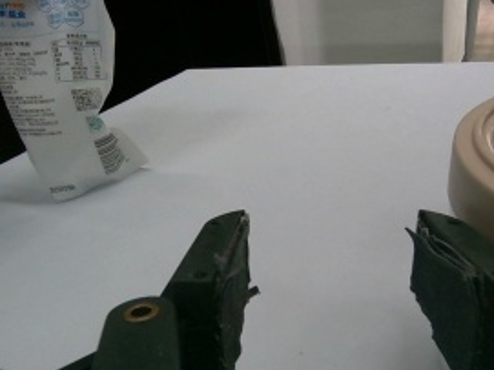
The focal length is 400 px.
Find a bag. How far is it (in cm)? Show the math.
Location: (50, 82)
Opposite edges: (7, 105), (113, 56)
Apparent span = √((113 - 7)² + (105 - 56)²) = 117 px
Physical span ≈ 7.8 cm
Distance from the camera = focal length · physical span / apparent span = 400 · 7.8 / 117 = 26.7 cm
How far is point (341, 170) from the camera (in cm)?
28.1
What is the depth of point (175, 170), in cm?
32.2
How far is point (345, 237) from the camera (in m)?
0.222
